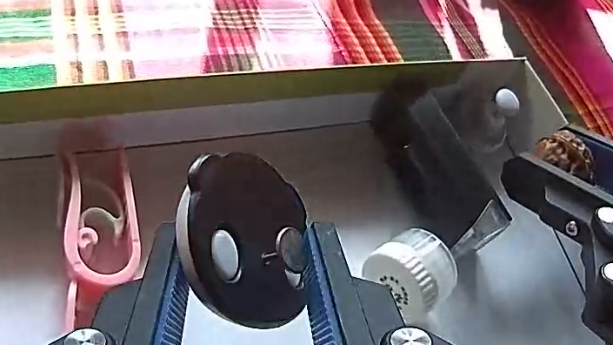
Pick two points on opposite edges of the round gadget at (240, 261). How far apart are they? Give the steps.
True size ≈ 3.8 cm
Opposite edges: (240, 153), (240, 323)
Size in the image = 323 - 153 = 170 px
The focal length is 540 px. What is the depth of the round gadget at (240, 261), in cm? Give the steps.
Depth = focal length × true size / size in the image = 540 × 3.8 / 170 = 12.1 cm
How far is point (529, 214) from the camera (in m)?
0.207
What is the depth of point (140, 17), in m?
0.225
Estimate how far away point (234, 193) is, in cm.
11.5
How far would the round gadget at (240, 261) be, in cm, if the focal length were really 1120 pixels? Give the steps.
Depth = focal length × true size / size in the image = 1120 × 3.8 / 170 = 25.0 cm
